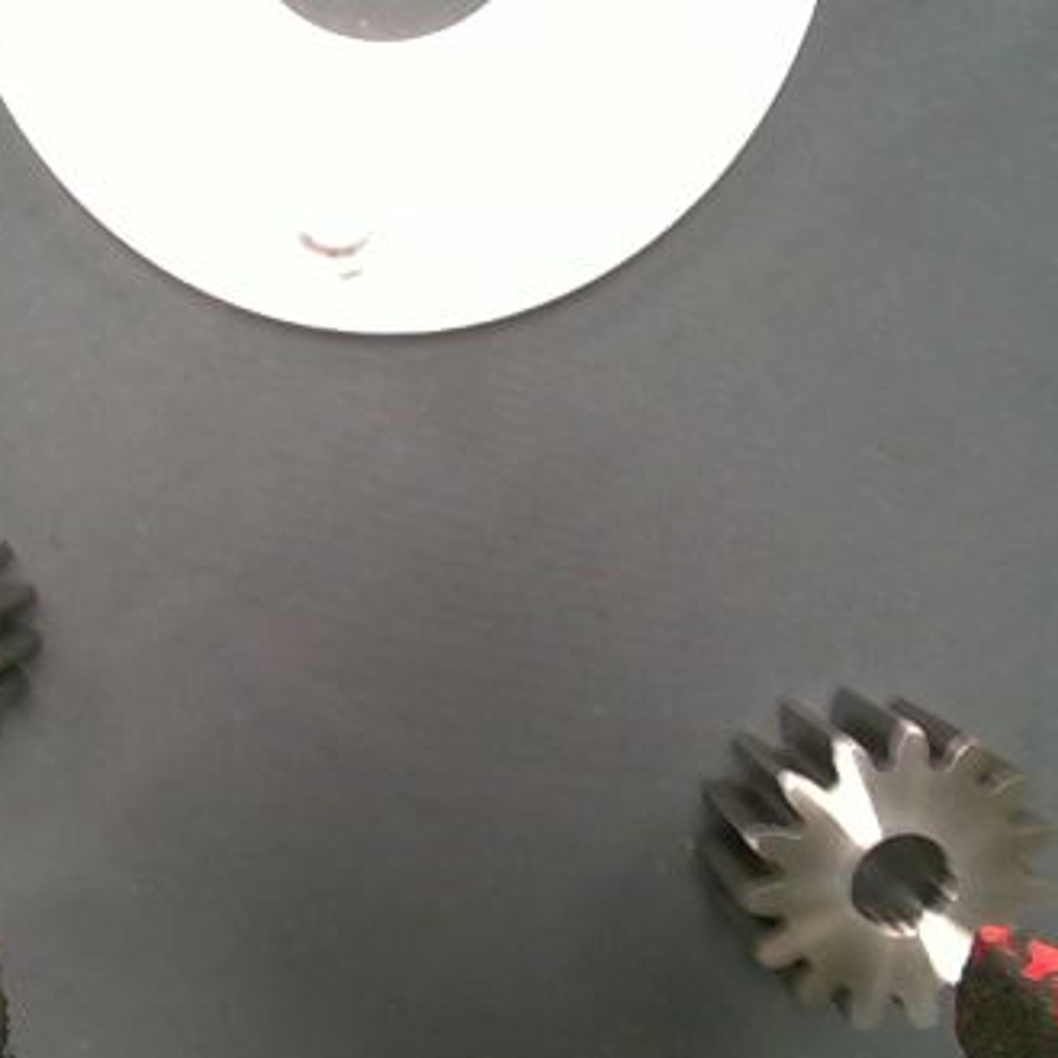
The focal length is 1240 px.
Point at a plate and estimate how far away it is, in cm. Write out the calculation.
Location: (683, 155)
Opposite edges: (14, 115), (763, 115)
Size in pixels = 763 - 14 = 749 px
Actual size: about 11.9 cm
Distance = focal length * actual size / size in pixels = 1240 * 11.9 / 749 = 19.7 cm
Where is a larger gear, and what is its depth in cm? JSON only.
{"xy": [879, 857], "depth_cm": 20.8}
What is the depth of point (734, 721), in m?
0.218
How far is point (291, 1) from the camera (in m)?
0.195
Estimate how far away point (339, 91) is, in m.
0.194
